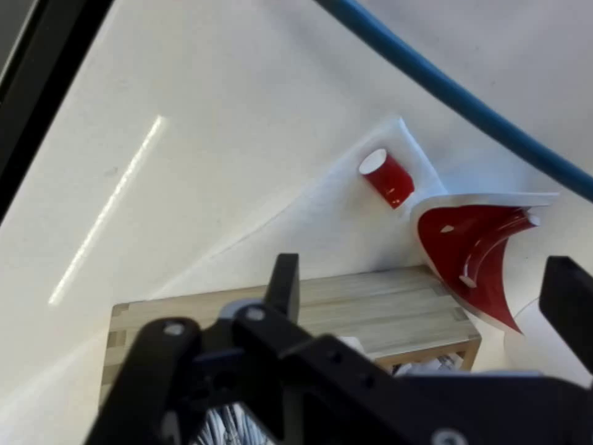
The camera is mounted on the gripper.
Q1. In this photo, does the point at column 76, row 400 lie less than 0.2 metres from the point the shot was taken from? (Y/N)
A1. N.

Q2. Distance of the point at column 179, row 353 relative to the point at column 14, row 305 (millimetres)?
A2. Roughly 159 millimetres.

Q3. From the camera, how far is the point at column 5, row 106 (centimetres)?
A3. Roughly 17.5 centimetres.

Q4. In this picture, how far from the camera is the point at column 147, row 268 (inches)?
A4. Roughly 8.9 inches.

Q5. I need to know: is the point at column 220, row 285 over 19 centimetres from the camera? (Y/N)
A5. Y.

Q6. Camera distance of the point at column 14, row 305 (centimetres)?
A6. Roughly 22.0 centimetres.

